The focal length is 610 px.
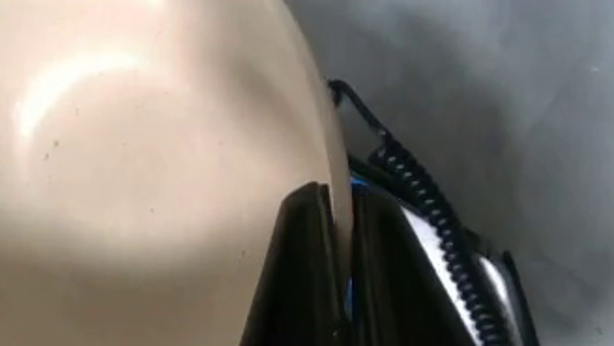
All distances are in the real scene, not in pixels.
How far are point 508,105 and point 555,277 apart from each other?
0.193 m

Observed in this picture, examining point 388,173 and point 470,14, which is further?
point 470,14

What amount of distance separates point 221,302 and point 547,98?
1.850ft

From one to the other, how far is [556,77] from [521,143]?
0.074 m

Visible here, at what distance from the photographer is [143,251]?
0.175 meters

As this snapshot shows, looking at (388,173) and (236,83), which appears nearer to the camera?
(236,83)

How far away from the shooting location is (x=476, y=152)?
2.203 feet

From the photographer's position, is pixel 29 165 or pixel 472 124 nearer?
pixel 29 165

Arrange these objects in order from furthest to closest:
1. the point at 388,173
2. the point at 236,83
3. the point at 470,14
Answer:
the point at 470,14 → the point at 388,173 → the point at 236,83

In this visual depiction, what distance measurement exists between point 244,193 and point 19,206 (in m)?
0.070

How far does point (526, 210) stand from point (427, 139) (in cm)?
13.1

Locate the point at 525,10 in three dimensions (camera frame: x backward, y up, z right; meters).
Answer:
(-0.641, 0.164, 0.221)

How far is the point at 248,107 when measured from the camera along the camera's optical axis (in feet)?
0.517

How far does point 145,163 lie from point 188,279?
35 mm

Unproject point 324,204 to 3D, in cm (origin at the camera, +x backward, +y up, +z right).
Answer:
(-11.6, -0.6, 0.3)

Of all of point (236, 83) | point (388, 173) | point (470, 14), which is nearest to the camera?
point (236, 83)

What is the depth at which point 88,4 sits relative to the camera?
0.161m

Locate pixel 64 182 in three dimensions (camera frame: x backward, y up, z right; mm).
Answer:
(-179, -3, -71)

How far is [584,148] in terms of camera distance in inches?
25.22

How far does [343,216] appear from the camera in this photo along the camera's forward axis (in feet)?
0.380

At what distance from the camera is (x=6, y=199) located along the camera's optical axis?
0.584ft

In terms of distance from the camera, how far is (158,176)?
17.3cm

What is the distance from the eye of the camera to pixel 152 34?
161 millimetres
